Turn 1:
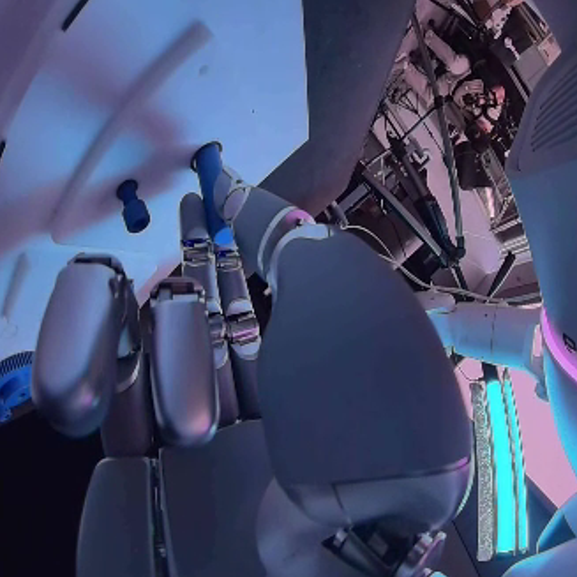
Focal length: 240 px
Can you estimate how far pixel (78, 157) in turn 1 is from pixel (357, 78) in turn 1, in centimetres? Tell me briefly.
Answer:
It comes to 23.3 cm.
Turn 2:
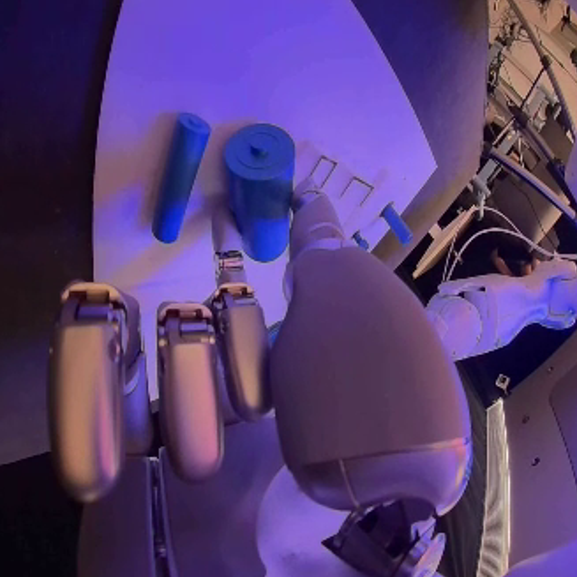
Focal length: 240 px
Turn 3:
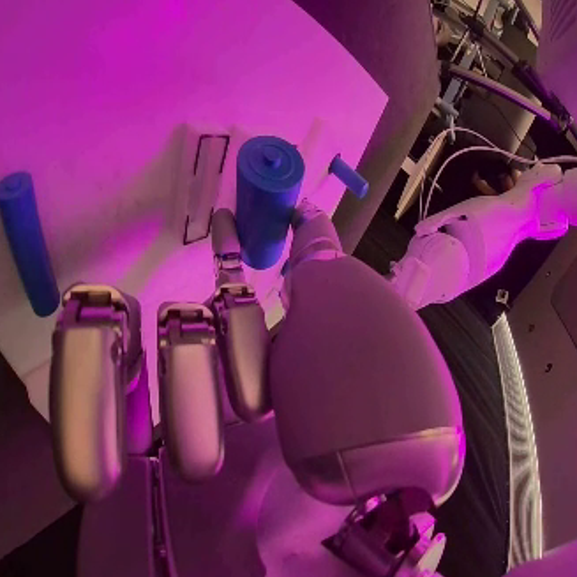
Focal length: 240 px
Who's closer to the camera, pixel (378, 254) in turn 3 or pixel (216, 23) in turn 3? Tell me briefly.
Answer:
Pixel (216, 23) in turn 3 is closer.
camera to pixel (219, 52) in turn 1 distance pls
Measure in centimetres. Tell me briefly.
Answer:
Pixel (219, 52) in turn 1 sits about 8.6 cm away.
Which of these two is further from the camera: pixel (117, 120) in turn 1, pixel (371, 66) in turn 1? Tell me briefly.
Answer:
Pixel (371, 66) in turn 1, it's more distant.
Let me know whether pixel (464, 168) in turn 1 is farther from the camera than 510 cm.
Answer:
No.
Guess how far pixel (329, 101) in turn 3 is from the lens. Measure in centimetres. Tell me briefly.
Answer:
Roughly 17.6 cm from the viewpoint.
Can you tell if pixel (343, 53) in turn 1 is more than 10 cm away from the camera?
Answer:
Yes.
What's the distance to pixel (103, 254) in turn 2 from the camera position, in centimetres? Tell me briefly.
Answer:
Depth: 10.2 cm.
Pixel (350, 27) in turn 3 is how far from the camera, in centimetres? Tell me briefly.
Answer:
About 13.7 cm.
